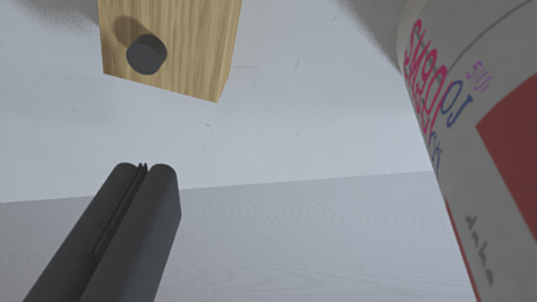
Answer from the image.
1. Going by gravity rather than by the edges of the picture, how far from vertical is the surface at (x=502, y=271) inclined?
approximately 0°
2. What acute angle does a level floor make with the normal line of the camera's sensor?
approximately 49°
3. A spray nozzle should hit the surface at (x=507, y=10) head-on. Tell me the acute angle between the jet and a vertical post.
approximately 90°
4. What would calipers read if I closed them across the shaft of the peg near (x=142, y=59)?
approximately 1.0 cm
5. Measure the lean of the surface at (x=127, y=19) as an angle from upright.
approximately 90°
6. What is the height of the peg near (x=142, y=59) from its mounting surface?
approximately 0.7 cm
